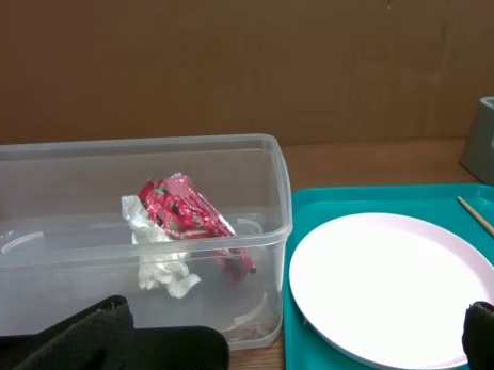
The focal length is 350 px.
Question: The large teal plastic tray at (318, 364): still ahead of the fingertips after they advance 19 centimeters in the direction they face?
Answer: No.

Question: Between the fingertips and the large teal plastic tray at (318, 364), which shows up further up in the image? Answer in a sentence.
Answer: The fingertips are further up in the image.

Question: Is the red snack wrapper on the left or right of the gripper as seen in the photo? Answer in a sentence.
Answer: The answer is left.

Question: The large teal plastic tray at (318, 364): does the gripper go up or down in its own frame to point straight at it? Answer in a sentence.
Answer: The gripper should go down.

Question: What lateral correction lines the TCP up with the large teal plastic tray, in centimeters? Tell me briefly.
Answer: Roughly 1.4 centimeters to the right.

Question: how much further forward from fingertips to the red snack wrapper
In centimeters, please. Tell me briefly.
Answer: Close to 20.2 centimeters.

